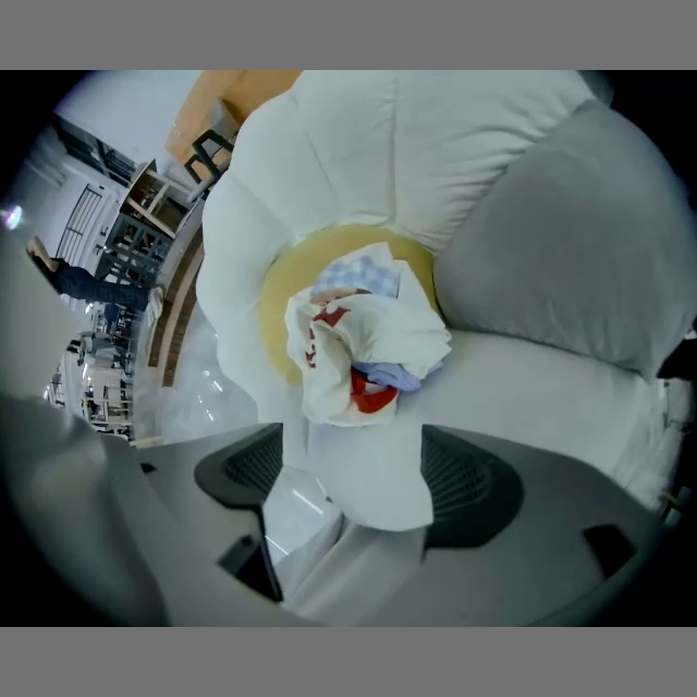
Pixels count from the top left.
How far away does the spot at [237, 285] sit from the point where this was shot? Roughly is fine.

29 cm.

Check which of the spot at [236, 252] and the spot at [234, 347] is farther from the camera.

The spot at [234, 347].

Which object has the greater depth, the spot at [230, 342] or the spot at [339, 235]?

The spot at [230, 342].

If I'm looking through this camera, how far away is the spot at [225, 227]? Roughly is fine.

24 cm.

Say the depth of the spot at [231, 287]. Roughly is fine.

29 cm.

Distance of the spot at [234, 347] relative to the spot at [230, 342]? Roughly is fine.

2 cm.

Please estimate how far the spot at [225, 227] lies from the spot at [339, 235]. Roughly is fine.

23 cm.

